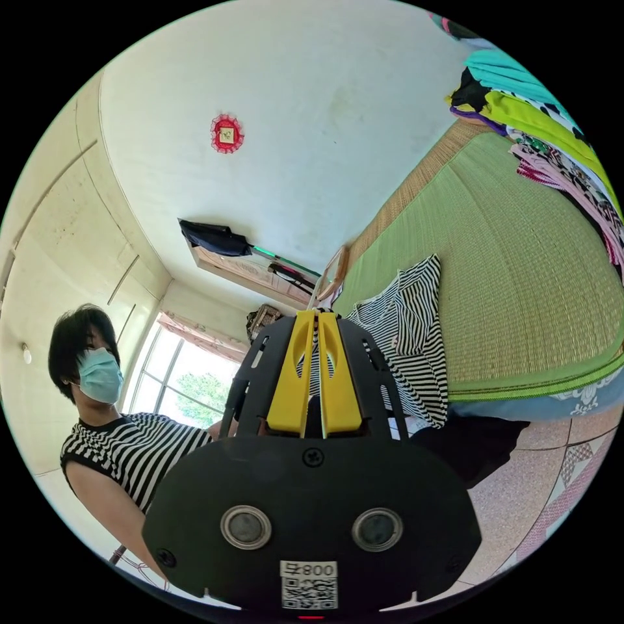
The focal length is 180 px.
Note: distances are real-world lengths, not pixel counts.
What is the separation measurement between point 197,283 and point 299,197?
9.258ft

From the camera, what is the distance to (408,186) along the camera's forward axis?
2.201 feet

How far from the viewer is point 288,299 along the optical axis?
262.7cm

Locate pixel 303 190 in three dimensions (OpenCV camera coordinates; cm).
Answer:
(-7.0, -78.1, 98.0)

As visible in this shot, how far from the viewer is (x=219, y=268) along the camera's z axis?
2399 millimetres

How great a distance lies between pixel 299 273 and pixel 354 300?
3.321 ft

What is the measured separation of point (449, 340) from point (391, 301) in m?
0.26

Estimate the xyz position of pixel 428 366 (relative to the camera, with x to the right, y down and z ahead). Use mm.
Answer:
(219, 98, 301)

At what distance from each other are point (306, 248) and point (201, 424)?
3687 mm

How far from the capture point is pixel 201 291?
3.21 meters

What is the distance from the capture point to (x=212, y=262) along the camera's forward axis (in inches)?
90.91

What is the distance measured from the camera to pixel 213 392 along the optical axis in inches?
119.26

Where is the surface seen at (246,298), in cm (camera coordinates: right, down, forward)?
(-111.8, -27.7, 287.2)

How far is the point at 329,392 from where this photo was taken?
7.0cm

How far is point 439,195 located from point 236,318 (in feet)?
11.37

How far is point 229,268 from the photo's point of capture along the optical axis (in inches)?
91.21

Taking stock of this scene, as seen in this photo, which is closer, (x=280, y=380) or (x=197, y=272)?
(x=280, y=380)

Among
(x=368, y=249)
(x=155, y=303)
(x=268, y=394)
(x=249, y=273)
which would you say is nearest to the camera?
(x=268, y=394)

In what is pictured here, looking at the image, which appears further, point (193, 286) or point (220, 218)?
point (193, 286)

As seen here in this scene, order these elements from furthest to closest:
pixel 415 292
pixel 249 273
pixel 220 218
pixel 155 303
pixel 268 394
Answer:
pixel 155 303
pixel 249 273
pixel 220 218
pixel 415 292
pixel 268 394

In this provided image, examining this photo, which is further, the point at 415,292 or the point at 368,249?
the point at 368,249

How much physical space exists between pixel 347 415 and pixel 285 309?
9.050 feet

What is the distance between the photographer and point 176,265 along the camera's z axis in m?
2.53
